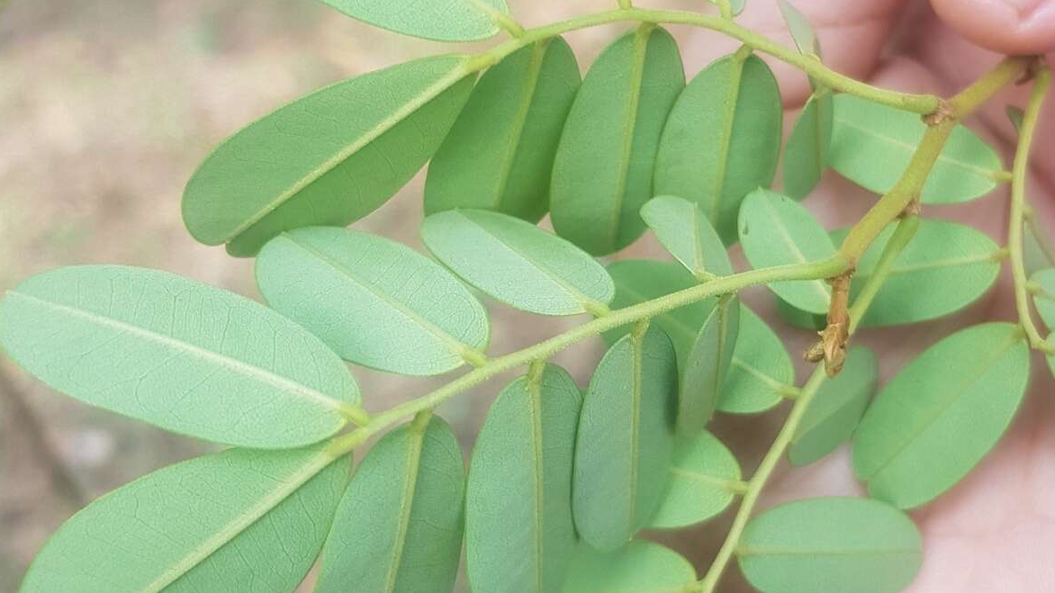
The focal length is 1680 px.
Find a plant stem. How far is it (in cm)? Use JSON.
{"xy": [1021, 206], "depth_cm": 19.6}
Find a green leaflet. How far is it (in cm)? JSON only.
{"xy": [176, 355], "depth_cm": 15.4}
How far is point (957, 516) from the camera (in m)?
0.232
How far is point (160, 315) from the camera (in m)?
0.155
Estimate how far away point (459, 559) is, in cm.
16.7
